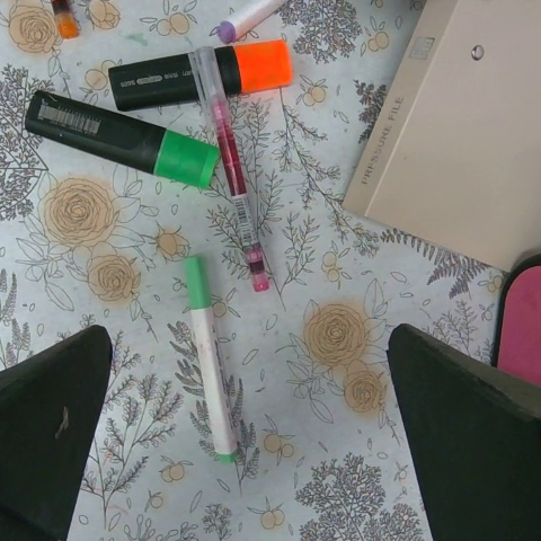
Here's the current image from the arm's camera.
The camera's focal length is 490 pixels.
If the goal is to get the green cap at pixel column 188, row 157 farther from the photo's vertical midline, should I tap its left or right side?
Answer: right
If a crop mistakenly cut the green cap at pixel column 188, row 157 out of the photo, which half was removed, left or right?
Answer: left
